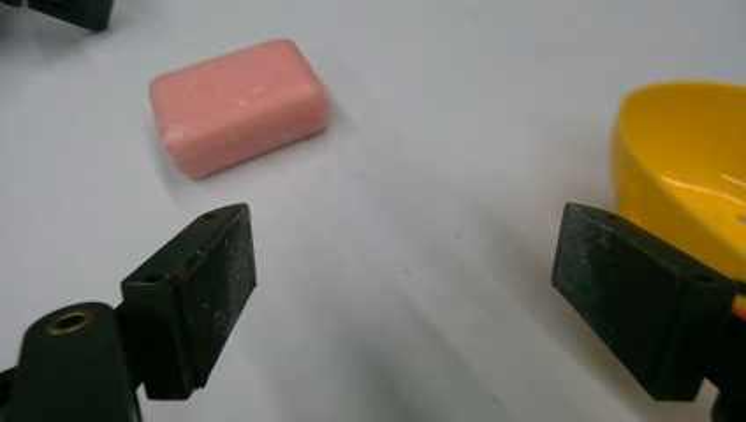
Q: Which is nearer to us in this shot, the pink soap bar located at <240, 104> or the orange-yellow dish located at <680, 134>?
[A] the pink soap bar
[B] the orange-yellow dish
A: B
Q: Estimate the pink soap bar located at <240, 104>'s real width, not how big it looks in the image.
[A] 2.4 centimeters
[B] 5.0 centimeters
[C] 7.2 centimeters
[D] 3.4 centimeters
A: C
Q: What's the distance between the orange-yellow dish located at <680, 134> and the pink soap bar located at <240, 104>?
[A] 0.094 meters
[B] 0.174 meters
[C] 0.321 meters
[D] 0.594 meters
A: B
